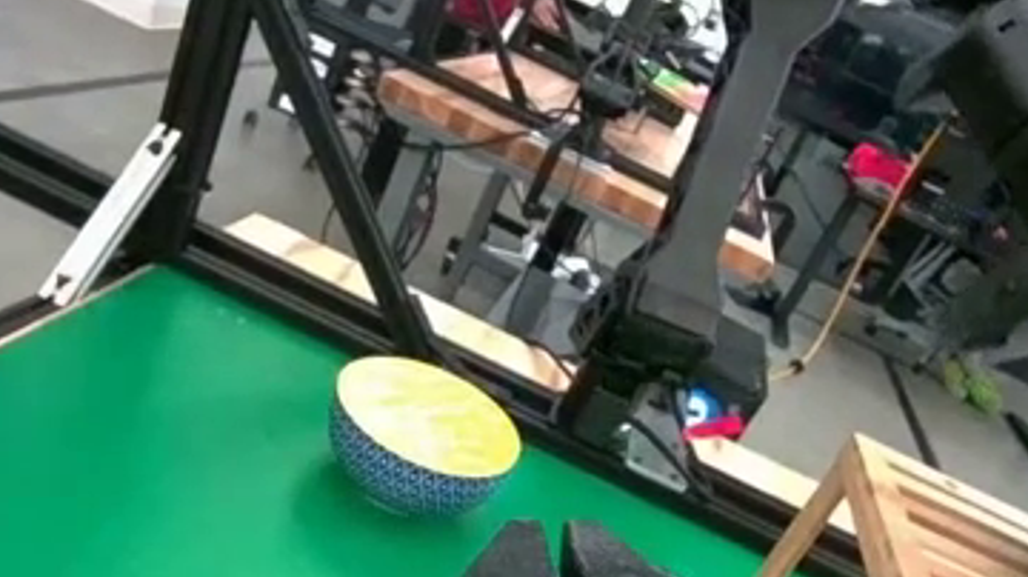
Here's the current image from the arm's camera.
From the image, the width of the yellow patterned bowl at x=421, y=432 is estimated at 11.2 centimetres.
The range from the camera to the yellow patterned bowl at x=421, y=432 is 56.9 centimetres.
